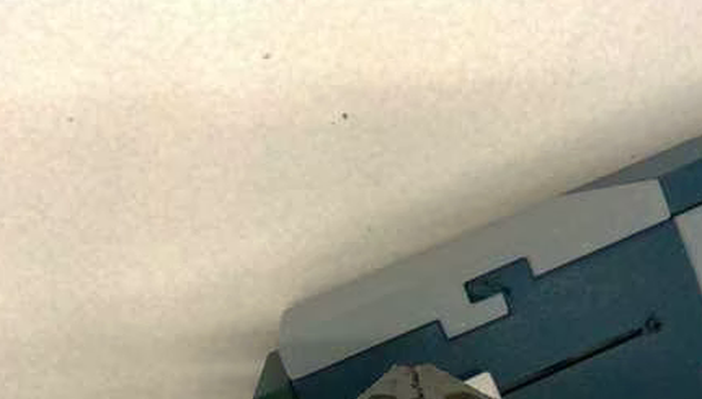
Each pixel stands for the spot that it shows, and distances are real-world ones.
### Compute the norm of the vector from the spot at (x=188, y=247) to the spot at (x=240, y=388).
0.053 meters.

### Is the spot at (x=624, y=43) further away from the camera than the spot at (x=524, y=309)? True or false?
True.

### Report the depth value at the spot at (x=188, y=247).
0.247 meters.

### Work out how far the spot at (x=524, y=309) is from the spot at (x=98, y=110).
0.162 meters.

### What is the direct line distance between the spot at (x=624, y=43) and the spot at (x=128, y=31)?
0.176 meters.

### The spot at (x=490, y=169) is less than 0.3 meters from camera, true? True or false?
True.

